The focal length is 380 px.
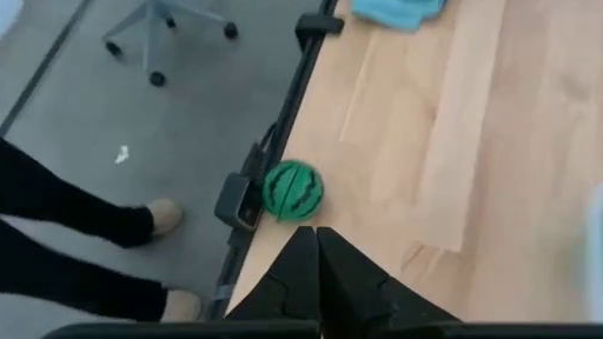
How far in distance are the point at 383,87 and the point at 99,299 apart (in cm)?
93.7

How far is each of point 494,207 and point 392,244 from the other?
0.097 m

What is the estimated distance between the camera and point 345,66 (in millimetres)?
459

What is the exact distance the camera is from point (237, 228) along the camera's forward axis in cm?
38.7

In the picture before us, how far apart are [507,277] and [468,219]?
0.057 meters

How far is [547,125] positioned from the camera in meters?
0.376

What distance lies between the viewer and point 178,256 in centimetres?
133.4

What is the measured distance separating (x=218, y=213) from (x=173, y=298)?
93.7 cm

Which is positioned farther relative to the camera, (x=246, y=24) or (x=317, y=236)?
(x=246, y=24)

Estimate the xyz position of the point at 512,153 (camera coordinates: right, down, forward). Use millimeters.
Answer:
(200, -15, 372)

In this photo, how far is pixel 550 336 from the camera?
36 millimetres

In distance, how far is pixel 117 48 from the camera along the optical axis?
1848 millimetres

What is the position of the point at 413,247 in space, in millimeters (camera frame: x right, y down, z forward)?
(102, 72, 353)

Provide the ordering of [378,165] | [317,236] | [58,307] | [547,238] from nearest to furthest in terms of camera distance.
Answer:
1. [317,236]
2. [547,238]
3. [378,165]
4. [58,307]

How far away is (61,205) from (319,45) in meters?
0.864

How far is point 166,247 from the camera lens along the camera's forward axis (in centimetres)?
135.9

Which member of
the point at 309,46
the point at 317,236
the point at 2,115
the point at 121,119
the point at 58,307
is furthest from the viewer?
the point at 2,115

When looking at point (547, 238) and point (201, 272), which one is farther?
point (201, 272)

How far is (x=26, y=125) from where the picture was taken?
5.961ft

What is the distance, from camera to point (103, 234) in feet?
3.863

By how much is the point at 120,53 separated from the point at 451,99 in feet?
6.126

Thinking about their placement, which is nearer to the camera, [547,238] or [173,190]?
[547,238]

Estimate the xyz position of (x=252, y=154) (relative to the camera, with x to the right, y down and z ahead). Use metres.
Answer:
(-0.051, -0.015, 0.397)
